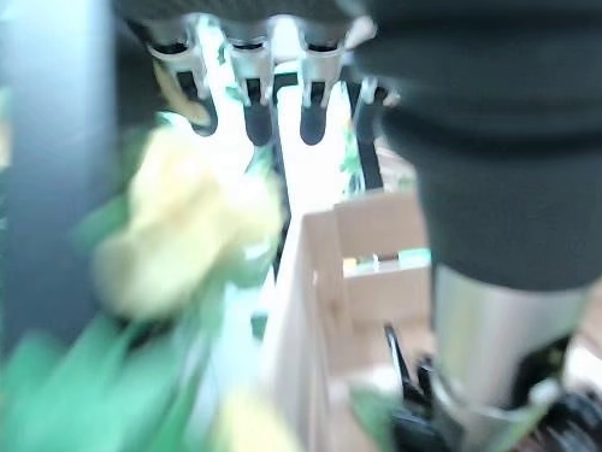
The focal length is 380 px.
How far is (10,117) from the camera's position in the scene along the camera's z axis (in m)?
0.114

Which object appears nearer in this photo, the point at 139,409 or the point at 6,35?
the point at 139,409

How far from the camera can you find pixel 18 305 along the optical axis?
100 mm

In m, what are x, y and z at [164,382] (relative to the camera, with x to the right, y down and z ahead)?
(-0.035, 0.040, 0.092)

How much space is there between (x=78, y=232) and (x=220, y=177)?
0.141 ft

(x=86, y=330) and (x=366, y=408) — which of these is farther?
(x=366, y=408)

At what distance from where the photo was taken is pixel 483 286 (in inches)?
3.60

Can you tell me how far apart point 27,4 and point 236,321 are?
0.114m

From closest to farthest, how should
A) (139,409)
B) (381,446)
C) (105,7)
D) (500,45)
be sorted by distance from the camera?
(500,45) → (139,409) → (105,7) → (381,446)

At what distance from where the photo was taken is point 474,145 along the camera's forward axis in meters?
0.065

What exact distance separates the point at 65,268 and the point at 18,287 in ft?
0.043

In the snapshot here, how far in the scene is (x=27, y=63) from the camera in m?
0.116

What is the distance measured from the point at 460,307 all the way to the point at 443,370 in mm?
43

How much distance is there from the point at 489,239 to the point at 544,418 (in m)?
0.156

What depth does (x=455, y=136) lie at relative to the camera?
0.066 meters

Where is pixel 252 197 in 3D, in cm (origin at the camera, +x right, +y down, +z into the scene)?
(-1.6, -0.9, 12.6)

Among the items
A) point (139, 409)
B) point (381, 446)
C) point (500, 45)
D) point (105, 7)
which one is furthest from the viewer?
point (381, 446)

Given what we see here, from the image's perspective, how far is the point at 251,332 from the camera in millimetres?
151

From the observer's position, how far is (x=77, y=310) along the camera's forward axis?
0.331 ft

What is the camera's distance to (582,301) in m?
0.105

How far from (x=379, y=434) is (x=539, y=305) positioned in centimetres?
13.0

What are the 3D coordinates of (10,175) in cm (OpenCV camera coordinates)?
(-8.3, -1.4, 11.0)
